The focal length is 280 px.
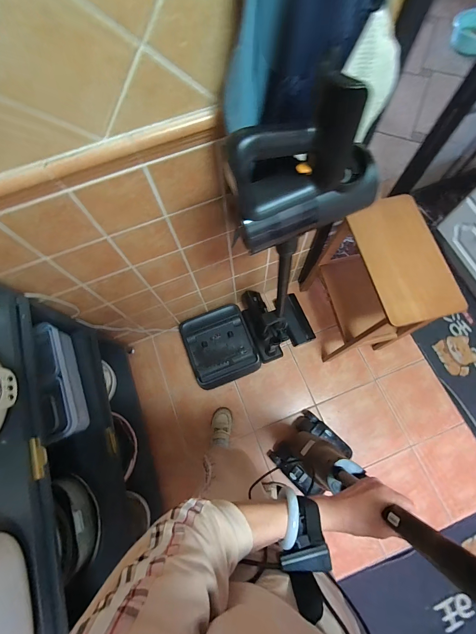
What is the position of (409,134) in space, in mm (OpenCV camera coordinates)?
(1045, -1113, 1682)

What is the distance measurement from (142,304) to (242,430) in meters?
0.679

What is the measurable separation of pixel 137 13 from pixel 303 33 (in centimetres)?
21.7

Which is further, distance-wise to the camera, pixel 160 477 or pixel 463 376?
pixel 463 376

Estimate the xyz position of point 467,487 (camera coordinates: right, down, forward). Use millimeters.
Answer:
(915, 680, 1104)

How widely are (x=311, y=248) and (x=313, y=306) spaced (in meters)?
0.323

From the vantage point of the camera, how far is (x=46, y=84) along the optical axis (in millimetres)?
385

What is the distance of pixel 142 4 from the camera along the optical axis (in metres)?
0.354

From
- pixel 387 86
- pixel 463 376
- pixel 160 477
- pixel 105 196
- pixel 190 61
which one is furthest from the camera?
pixel 463 376

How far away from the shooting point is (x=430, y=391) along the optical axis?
122.6 cm

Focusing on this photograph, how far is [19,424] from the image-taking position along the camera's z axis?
0.557m

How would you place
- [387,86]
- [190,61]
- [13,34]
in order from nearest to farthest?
[13,34] < [190,61] < [387,86]

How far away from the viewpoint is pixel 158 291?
993mm

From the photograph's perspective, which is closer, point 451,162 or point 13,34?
point 13,34

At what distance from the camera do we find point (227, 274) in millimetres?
1071

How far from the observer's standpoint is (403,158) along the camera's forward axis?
1.647 m

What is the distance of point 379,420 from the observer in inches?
47.33

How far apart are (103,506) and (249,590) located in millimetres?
687

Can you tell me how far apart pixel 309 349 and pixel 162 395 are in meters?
0.695

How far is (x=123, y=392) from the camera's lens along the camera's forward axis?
115.6 cm

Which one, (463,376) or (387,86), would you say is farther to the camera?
(463,376)

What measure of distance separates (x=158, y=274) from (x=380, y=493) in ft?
2.584

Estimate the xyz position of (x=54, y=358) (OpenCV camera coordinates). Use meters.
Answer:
(-0.519, 0.118, 0.782)
